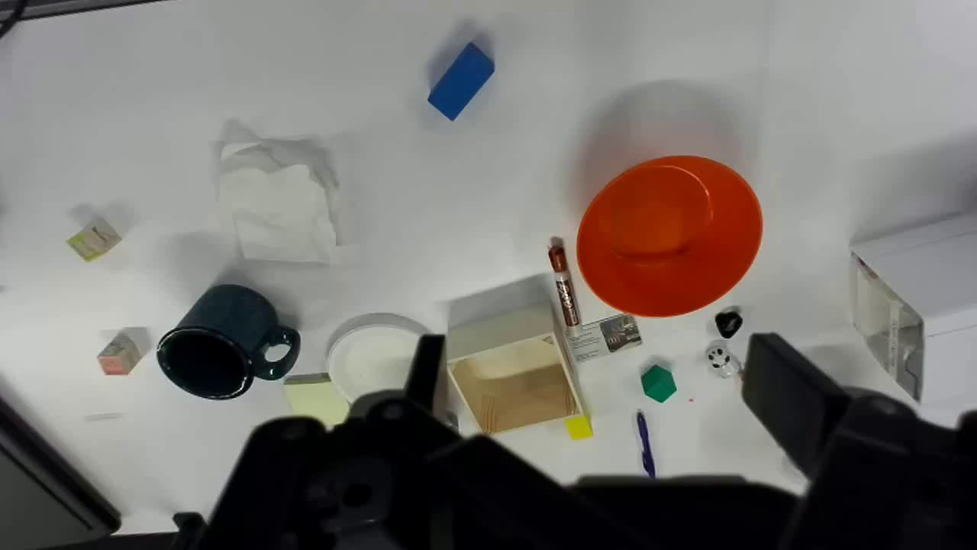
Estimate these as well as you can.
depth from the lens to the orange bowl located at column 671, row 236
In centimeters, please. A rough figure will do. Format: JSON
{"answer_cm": 60}
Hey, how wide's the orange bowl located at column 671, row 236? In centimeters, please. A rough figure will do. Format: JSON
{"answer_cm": 18}
